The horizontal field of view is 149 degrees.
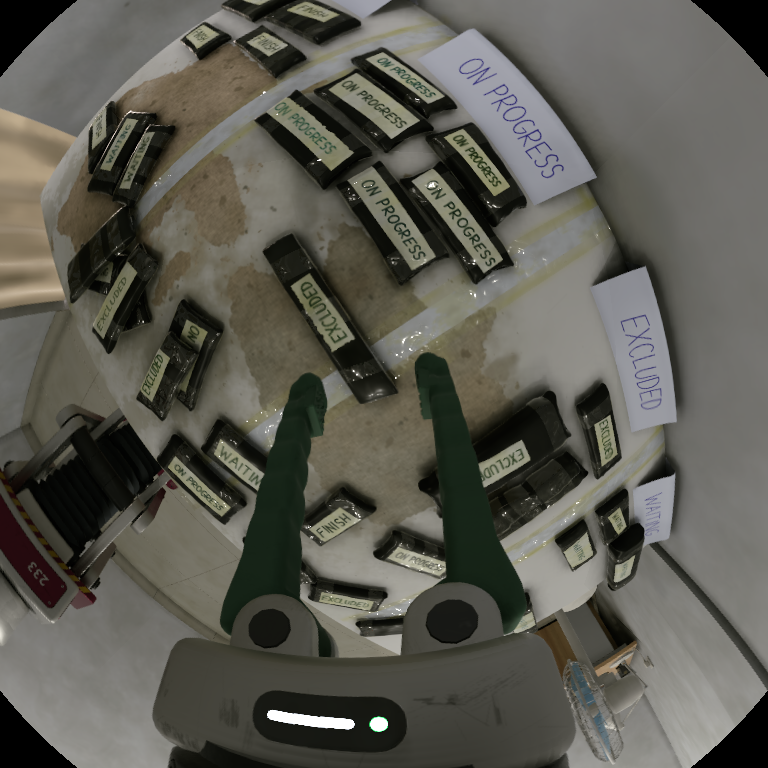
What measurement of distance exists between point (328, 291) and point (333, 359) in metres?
0.057

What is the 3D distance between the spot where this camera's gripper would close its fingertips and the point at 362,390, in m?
0.080

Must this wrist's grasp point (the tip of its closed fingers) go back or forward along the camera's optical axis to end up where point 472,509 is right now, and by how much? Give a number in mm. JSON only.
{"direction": "back", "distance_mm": 107}

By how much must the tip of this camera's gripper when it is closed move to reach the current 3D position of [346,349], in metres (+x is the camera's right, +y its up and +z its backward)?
(-0.023, 0.028, -0.069)

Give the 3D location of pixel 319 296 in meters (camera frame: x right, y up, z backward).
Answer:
(-0.052, 0.071, -0.229)

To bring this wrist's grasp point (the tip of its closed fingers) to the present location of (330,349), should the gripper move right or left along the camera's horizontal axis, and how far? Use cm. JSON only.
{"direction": "left", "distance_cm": 3.6}

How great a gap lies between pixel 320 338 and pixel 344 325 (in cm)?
2.3

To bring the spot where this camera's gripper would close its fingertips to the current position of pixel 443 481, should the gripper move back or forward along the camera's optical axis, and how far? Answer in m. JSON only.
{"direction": "back", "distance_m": 0.093}

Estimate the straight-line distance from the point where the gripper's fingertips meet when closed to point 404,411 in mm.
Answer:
110

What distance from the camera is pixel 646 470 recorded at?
1.051 feet

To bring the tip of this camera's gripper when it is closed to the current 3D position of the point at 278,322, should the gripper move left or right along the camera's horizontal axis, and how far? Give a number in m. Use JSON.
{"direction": "left", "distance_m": 0.086}

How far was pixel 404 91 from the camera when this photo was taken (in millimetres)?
178

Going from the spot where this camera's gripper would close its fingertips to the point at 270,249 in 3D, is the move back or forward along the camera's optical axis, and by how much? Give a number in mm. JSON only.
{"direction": "forward", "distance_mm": 45}

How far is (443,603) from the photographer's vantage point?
0.142 ft

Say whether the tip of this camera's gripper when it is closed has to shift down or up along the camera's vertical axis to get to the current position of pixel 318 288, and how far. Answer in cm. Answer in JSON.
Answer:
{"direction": "up", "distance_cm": 7.7}

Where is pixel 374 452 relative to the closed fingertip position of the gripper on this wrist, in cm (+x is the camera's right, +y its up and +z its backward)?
(-0.1, -6.8, -11.3)

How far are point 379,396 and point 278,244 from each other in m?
0.157

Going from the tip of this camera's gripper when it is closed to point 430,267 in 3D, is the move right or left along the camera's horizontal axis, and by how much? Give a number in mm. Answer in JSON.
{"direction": "right", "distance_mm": 49}

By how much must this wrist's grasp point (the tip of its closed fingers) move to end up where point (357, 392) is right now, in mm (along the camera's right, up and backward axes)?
(-14, -7, -79)

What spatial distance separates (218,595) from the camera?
1386 mm
